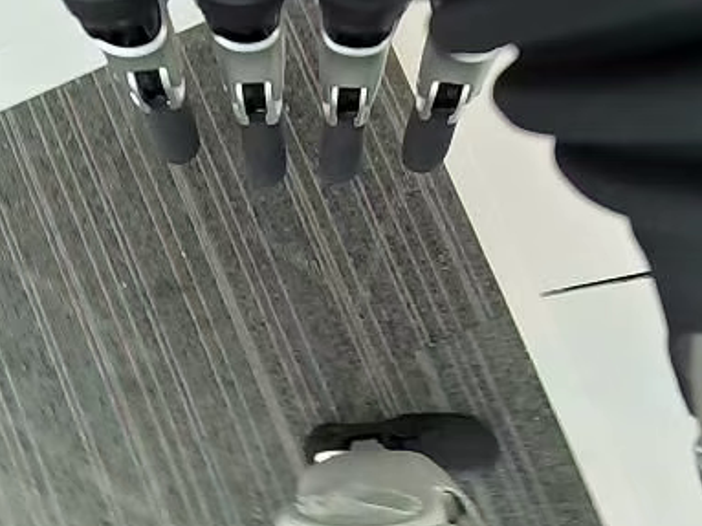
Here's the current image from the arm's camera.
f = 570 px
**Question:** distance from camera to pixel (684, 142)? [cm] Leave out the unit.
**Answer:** 6.4

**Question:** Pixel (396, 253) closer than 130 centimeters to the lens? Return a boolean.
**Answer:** true

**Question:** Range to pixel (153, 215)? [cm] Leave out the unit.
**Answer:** 62.6

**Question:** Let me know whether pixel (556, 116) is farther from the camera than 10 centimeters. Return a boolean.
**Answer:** false

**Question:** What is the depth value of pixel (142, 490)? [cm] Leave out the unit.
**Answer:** 59.7

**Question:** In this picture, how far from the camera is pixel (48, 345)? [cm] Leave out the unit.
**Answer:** 61.7

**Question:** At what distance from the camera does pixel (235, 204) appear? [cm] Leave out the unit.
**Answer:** 62.3

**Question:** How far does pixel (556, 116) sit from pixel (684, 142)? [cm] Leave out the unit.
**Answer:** 1.5

